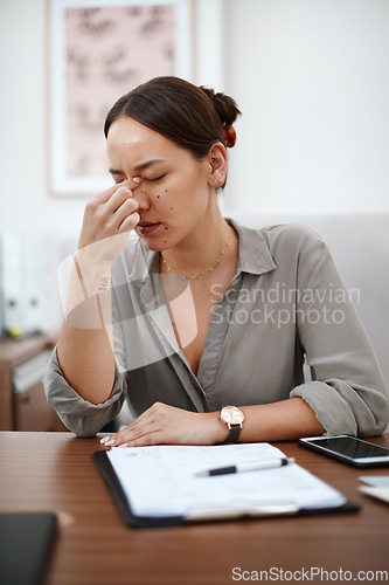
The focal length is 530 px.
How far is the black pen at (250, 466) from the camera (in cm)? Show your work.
Edge pixels: (195, 475), (294, 461)
Actual size parallel to the image plane: about 11.5 cm
Size in pixels = sqrt((294 - 195)^2 + (475 - 461)^2) = 100 px
Depth = focal length * actual size / size in pixels = 530 * 11.5 / 100 = 61.0 cm
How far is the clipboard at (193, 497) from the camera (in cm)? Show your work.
Edge pixels: (113, 502), (339, 492)
Actual size parallel to the image plane: about 21.4 cm
Size in pixels = sqrt((339 - 113)^2 + (502 - 492)^2) = 226 px
Depth = focal length * actual size / size in pixels = 530 * 21.4 / 226 = 50.2 cm
